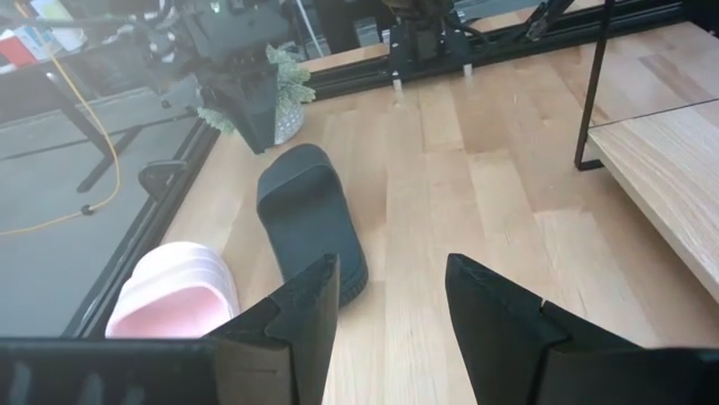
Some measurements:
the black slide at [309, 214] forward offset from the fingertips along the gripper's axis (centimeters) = 25.5
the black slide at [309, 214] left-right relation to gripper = left
